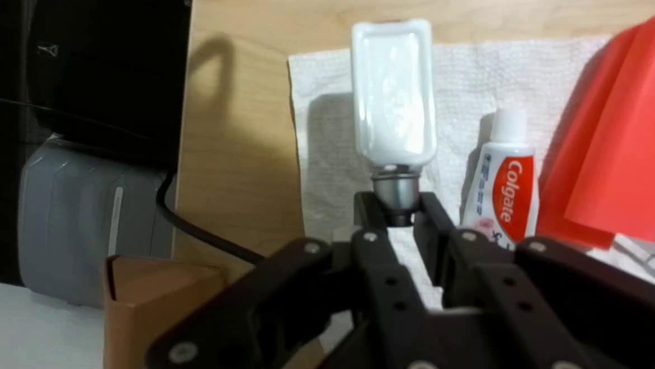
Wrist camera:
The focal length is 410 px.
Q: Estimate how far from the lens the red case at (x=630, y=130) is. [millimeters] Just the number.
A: 184
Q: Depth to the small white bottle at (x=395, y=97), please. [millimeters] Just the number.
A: 156
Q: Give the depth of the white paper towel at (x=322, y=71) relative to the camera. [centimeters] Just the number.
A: 22.6
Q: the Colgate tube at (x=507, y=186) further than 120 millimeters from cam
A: yes
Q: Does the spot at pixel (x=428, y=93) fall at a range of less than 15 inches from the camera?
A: yes
